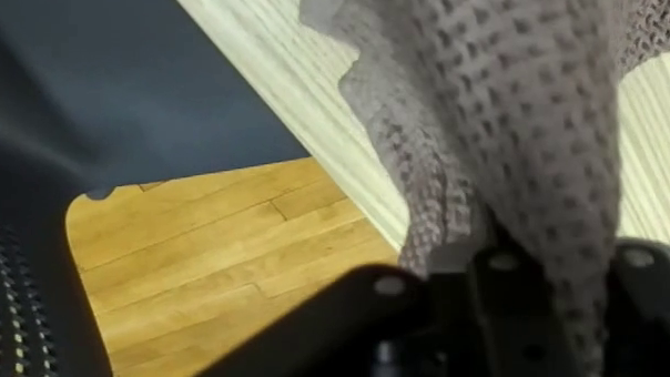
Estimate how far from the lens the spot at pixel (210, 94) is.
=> 66.3 cm
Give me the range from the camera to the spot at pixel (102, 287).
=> 154.1 cm
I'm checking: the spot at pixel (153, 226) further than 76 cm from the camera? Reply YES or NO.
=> YES
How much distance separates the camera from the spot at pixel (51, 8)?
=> 61.7 cm
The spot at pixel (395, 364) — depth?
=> 11.7 cm
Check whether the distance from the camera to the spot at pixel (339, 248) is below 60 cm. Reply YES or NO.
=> NO
